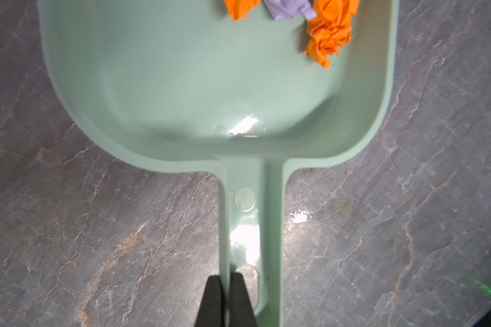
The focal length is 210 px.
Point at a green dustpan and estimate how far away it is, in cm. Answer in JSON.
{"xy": [191, 91], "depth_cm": 10.6}
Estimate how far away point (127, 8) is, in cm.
9.5
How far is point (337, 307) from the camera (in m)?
0.21
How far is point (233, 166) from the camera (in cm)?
8.9
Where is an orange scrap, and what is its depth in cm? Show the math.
Position in the image: (334, 5)
Edges: (307, 22), (350, 31)
Apparent size = sqrt((350 - 307)**2 + (31 - 22)**2) = 44 px
True size ~ 2.2 cm
Distance = focal length * true size / apparent size = 210 * 2.2 / 44 = 10.5 cm
